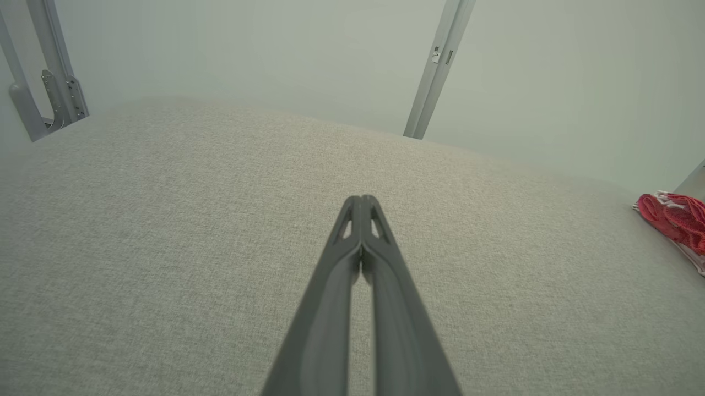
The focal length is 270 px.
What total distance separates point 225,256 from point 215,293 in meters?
0.031

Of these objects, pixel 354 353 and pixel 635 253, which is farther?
pixel 635 253

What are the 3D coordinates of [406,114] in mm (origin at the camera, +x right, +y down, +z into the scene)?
(161, -219, 787)

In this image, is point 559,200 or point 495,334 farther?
point 559,200

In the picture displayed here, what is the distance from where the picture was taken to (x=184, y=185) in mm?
266

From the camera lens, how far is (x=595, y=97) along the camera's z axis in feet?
2.436

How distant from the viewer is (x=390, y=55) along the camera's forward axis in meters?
0.702

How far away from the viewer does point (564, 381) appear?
0.191 meters

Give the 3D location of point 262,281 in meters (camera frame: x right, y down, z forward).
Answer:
(-0.068, 0.071, 0.204)

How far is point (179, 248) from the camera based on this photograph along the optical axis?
8.26 inches

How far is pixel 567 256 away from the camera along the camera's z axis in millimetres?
291

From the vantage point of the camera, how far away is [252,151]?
33.5 cm

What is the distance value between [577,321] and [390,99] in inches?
25.94

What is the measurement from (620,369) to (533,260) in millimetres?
107

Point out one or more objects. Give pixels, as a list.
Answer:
- garment (677, 219)

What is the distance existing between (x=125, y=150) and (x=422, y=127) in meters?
0.718

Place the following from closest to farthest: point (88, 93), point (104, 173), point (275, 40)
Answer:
point (104, 173)
point (275, 40)
point (88, 93)

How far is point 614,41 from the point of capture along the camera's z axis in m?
0.661
